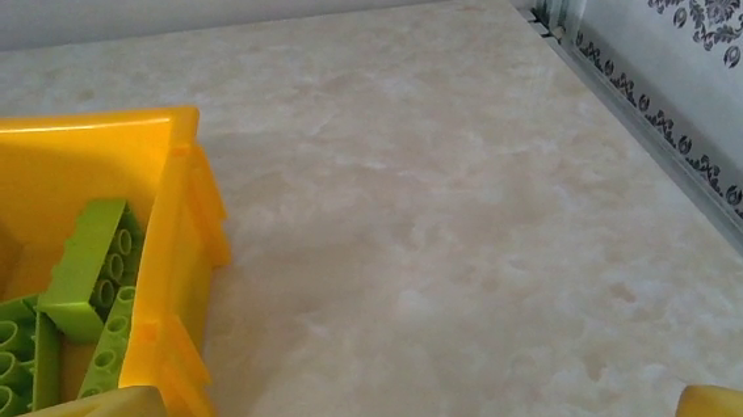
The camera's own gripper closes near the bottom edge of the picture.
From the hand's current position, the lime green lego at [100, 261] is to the left.
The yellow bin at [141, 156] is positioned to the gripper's left.
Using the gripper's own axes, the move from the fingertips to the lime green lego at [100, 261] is 14 cm to the left, 5 cm down and 13 cm forward.
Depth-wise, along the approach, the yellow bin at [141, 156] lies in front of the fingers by 16 cm.
